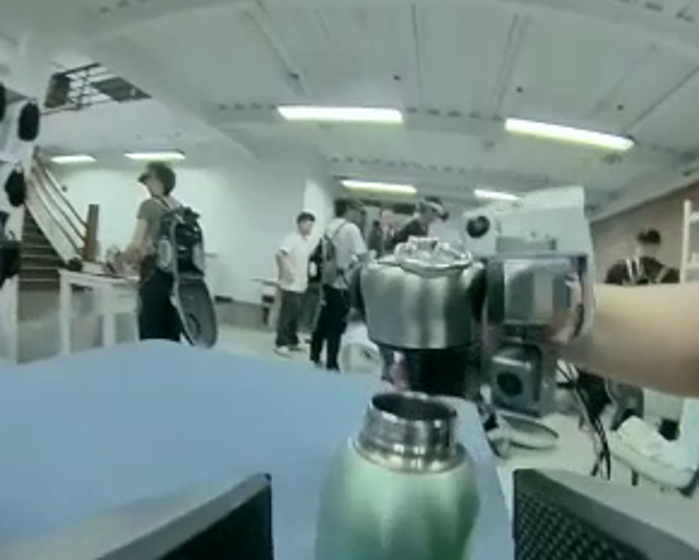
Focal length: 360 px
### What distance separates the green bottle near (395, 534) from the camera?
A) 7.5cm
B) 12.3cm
B

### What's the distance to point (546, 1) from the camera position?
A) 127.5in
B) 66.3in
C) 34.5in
B

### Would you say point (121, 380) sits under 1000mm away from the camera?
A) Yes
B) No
A

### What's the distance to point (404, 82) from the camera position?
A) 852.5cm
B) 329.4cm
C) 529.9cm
B

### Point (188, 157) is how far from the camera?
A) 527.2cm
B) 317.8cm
A

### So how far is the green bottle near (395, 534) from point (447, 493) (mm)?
27mm

